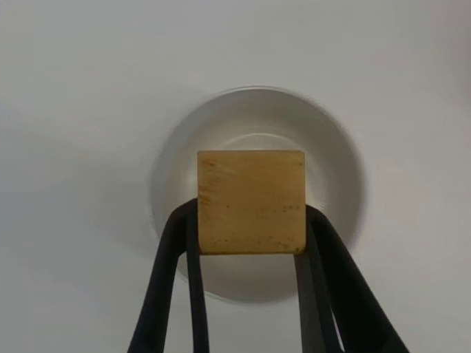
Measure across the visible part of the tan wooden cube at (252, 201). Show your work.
Physical size ≈ 2.6 cm
Endpoints: (252, 150), (252, 254)
Apparent size = 254 - 150 = 104 px
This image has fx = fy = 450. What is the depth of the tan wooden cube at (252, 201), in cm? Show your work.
Depth = focal length · physical size / apparent size = 450 · 2.6 / 104 = 11.2 cm
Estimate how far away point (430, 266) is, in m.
0.276
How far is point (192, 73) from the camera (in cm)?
29.1
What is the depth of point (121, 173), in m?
0.299
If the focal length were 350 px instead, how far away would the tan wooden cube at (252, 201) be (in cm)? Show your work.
Depth = focal length · physical size / apparent size = 350 · 2.6 / 104 = 8.8 cm
